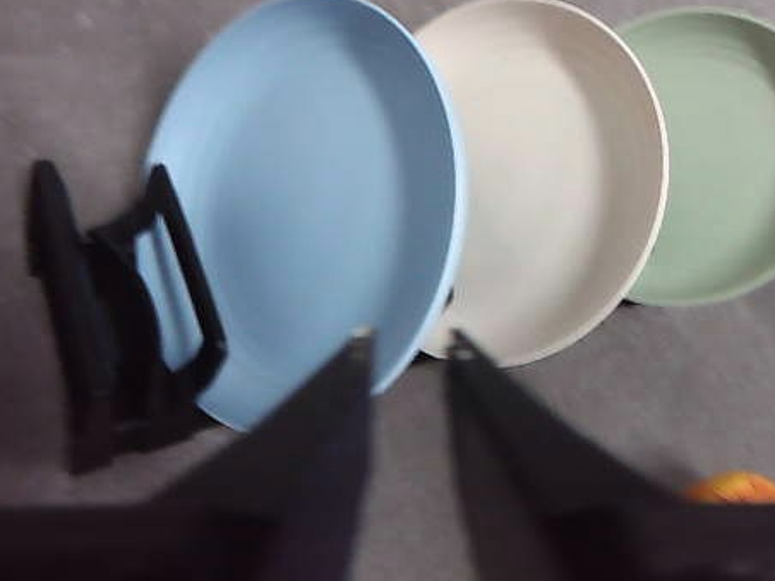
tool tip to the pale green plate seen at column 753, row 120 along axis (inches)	15.0
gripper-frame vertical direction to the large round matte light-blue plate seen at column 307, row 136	down
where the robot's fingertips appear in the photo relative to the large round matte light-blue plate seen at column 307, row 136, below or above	below
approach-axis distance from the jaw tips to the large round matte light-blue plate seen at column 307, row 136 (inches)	9.8
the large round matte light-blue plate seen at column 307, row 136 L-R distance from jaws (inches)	2.0 left
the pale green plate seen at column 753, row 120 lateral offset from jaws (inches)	8.8 right
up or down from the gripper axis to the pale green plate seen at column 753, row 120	down
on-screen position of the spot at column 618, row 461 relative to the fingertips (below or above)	below
